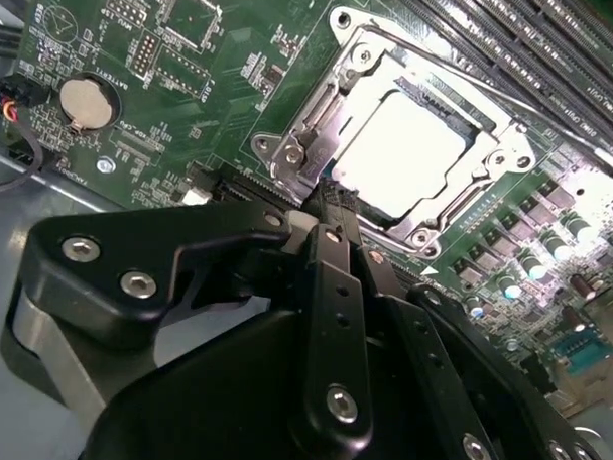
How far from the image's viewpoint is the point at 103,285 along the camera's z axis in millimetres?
66

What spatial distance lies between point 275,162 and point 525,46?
10.1 centimetres

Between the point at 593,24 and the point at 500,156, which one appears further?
the point at 500,156

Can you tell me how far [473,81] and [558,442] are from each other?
0.121 m

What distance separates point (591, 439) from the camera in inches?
7.82

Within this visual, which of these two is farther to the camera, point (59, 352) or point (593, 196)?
point (593, 196)

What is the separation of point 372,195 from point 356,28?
0.064m

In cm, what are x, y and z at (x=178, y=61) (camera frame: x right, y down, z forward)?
(-4.8, -6.4, 14.9)

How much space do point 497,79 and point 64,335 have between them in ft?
0.518

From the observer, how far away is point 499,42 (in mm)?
142

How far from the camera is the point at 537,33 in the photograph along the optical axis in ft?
0.460

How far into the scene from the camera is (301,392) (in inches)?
2.46

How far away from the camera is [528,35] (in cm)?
14.1

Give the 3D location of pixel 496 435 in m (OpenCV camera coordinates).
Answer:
(0.042, 0.045, 0.088)

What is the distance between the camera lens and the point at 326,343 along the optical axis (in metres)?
0.074

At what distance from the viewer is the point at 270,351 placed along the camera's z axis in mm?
75

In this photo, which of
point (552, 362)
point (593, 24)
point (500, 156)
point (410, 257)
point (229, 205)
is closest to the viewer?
point (229, 205)
